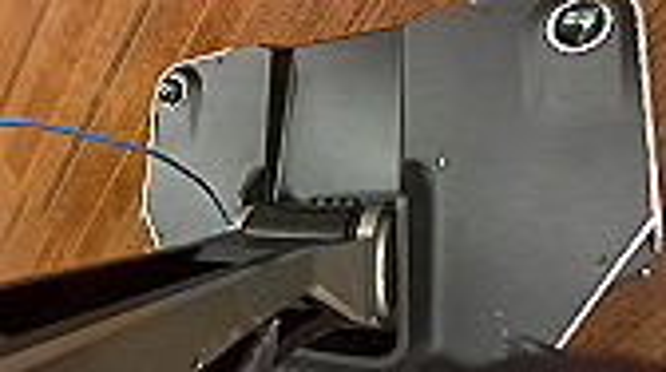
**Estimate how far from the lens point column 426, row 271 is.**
37.6 cm

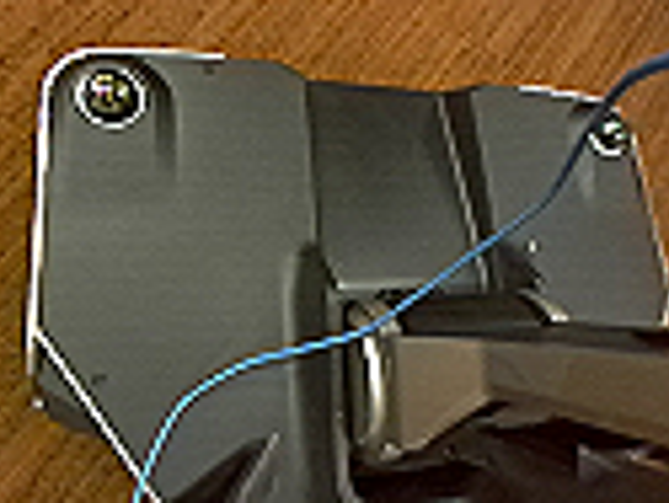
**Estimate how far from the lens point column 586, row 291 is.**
52.5 cm

